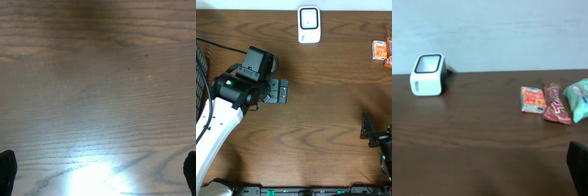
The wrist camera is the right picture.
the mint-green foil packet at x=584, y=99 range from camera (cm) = 36
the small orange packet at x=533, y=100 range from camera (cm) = 39
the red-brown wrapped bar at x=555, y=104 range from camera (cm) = 37
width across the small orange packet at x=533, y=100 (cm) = 5
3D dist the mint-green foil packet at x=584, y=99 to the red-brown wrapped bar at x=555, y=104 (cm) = 6
